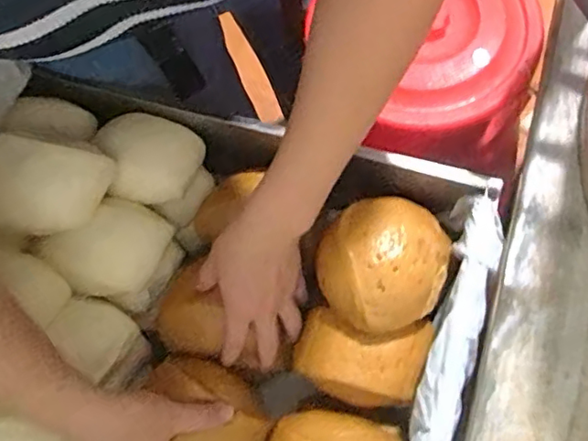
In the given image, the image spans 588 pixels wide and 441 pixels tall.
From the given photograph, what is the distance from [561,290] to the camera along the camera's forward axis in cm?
46.3

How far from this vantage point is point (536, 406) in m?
0.440

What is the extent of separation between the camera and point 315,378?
517 millimetres

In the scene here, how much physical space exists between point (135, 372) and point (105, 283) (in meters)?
0.106

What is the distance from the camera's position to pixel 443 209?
22.20 inches

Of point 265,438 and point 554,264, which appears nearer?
point 554,264

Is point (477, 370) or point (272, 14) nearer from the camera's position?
point (477, 370)

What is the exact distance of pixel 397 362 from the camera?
497mm

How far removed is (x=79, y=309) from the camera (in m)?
0.557

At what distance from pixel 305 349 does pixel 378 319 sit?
0.085 metres

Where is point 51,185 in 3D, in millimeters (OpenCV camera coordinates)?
(-194, -29, 498)

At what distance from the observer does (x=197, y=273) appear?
0.542 meters

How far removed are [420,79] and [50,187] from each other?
13.78 inches

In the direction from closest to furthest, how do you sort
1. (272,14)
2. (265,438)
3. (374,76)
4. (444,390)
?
(374,76)
(444,390)
(265,438)
(272,14)

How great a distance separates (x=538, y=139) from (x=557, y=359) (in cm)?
19.1

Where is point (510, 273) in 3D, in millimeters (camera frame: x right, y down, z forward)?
(182, 44, 474)

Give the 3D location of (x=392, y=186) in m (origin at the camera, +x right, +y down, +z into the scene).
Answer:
(0.097, -0.033, 0.559)

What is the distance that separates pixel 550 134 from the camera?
500mm

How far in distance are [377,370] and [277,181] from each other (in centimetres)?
18.1

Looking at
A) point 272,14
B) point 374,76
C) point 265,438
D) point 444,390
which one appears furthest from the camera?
point 272,14

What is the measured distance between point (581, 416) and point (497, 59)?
345mm

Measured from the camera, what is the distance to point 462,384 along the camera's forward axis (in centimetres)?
45.9
